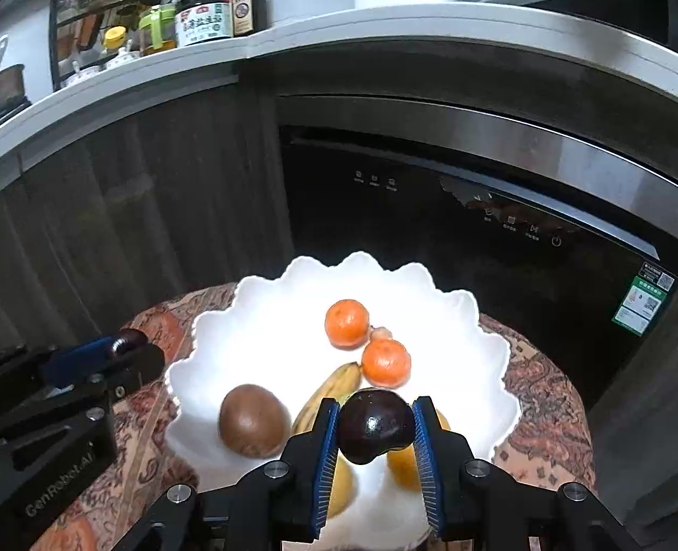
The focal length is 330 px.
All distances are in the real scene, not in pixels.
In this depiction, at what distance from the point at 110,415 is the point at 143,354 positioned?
0.169ft

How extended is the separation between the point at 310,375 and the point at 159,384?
180 millimetres

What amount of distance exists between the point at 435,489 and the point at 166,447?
0.296 m

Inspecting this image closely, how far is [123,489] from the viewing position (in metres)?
0.217

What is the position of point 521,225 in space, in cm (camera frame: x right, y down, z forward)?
(19.7, -6.1, 31.8)

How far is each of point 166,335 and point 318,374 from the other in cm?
21.9

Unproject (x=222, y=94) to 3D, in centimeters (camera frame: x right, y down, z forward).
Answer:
(-19.6, -30.1, 45.8)

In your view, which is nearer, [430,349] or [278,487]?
[278,487]

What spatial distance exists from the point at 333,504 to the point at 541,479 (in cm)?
17.7

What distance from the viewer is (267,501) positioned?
59 mm

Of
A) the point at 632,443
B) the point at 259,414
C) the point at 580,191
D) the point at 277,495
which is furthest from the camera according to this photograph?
the point at 632,443

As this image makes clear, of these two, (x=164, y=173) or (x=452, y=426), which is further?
(x=164, y=173)

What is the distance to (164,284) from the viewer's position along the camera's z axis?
0.512 meters

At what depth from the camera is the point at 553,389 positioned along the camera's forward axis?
26.7cm

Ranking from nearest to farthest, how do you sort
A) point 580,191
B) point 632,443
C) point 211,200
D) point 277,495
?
1. point 277,495
2. point 580,191
3. point 632,443
4. point 211,200

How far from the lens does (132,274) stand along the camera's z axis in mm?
456

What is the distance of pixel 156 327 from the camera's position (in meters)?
0.396

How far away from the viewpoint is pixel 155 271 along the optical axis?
490 mm

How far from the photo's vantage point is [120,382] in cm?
11.4

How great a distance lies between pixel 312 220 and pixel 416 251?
209 millimetres

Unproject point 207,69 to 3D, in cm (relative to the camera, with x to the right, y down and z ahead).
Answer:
(-21.2, -32.8, 41.4)

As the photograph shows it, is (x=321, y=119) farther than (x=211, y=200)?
No

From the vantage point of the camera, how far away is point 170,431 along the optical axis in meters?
0.206
